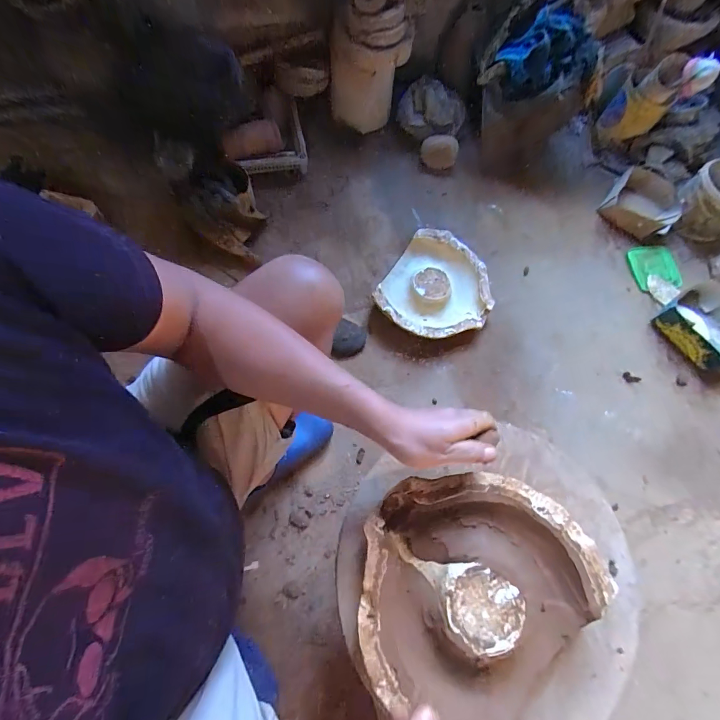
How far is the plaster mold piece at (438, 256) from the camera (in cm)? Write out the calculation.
Edges: (396, 261), (484, 324)
True span ≈ 27.4 cm
Span in pixels = √((484 − 396)² + (324 − 261)²) = 108 px
Focal length ≈ 370 px
Distance from the camera = focal length × true span / span in pixels = 370 × 27.4 / 108 = 93.9 cm
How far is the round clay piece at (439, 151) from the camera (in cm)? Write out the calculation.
Edges: (419, 153), (458, 153)
True span ≈ 11.9 cm
Span in pixels = 458 − 419 = 39 px
Distance from the camera = focal length × true span / span in pixels = 370 × 11.9 / 39 = 112.9 cm
